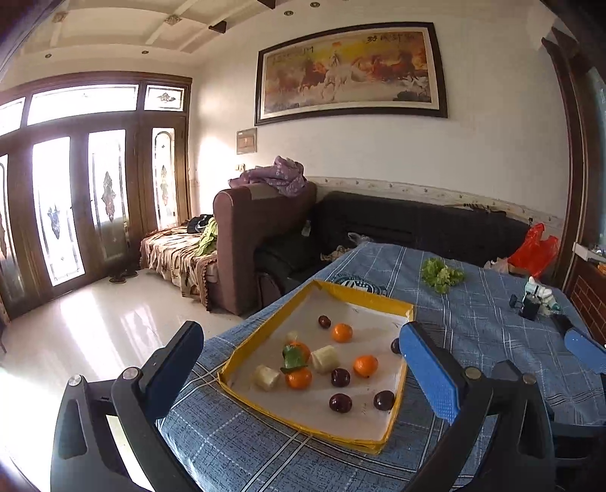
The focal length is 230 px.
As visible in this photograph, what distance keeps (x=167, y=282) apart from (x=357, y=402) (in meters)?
2.385

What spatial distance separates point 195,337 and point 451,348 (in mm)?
436

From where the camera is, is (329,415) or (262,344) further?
(262,344)

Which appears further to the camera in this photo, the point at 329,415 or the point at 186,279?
the point at 186,279

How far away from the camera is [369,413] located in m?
0.244

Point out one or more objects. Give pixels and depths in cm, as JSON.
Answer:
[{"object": "yellow tray", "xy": [379, 435], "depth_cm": 20.9}, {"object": "green leaf", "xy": [292, 358], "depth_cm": 29.8}, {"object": "blue checked counter", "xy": [492, 333], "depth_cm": 35.5}]

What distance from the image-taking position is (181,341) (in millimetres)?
83

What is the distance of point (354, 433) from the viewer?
8.50 inches

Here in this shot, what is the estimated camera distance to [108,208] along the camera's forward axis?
207.5cm

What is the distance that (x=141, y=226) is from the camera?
252.8cm

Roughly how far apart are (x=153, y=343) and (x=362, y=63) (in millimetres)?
2810

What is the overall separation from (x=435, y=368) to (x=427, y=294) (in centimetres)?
52.8

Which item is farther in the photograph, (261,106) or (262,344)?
(261,106)

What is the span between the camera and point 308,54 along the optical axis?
5.501 feet

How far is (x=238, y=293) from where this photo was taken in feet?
5.199

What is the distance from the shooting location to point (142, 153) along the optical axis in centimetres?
228.6

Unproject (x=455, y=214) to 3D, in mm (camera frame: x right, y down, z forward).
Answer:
(1104, -288, 1390)

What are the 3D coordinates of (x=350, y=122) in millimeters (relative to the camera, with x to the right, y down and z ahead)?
(426, -1150, 1769)
